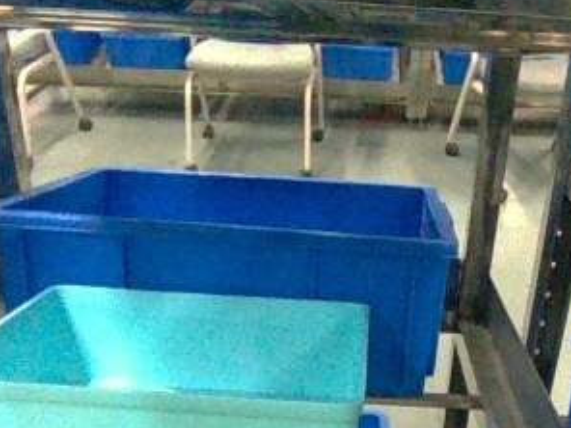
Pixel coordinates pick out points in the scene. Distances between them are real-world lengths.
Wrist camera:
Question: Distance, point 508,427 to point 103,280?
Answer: 43.8 cm

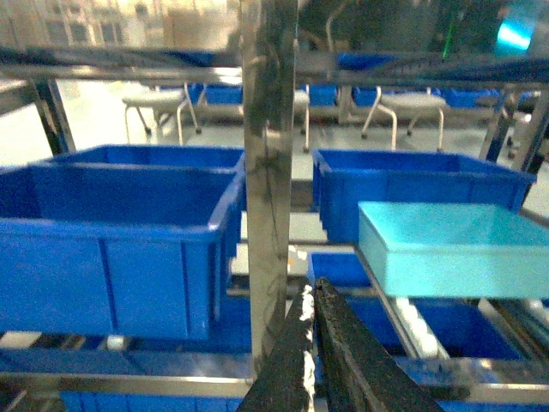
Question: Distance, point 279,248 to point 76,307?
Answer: 31.5 cm

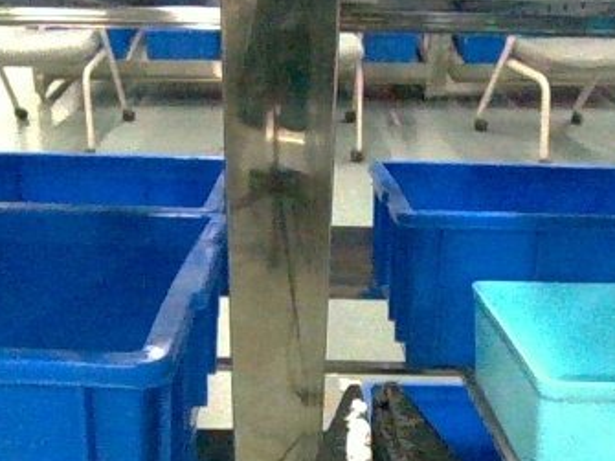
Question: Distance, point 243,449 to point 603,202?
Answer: 94.8 cm

